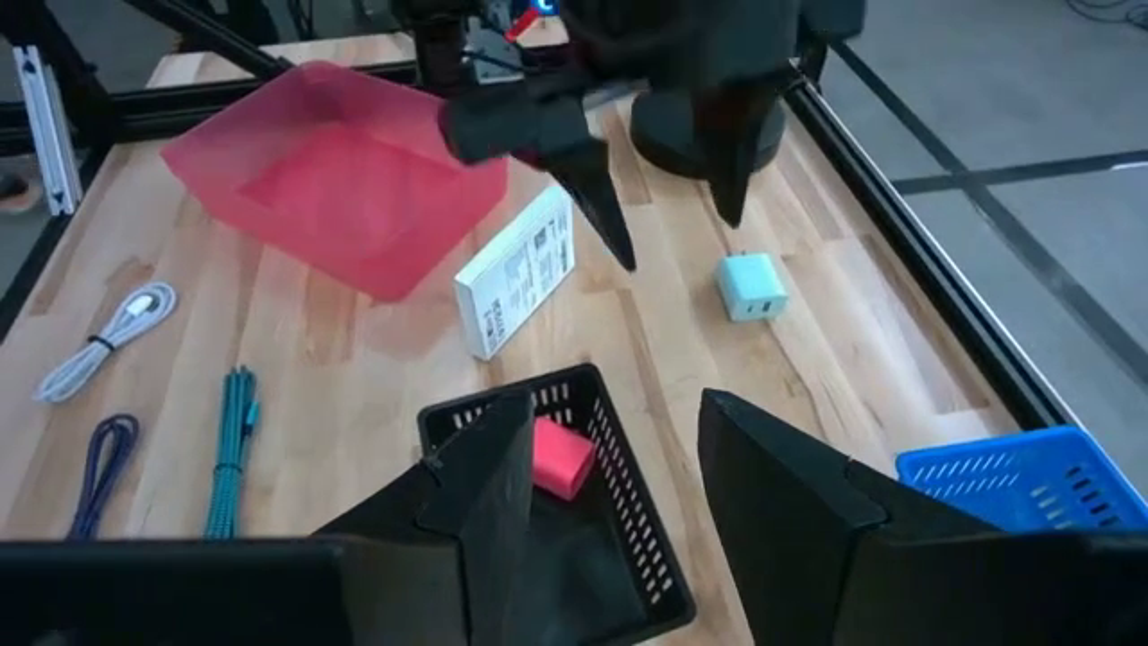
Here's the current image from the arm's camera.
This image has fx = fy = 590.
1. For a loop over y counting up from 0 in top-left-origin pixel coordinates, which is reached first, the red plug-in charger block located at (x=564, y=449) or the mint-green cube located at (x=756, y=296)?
the mint-green cube
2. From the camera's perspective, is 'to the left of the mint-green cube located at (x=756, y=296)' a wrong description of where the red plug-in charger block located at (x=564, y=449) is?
no
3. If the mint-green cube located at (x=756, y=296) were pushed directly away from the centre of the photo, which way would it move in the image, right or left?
right
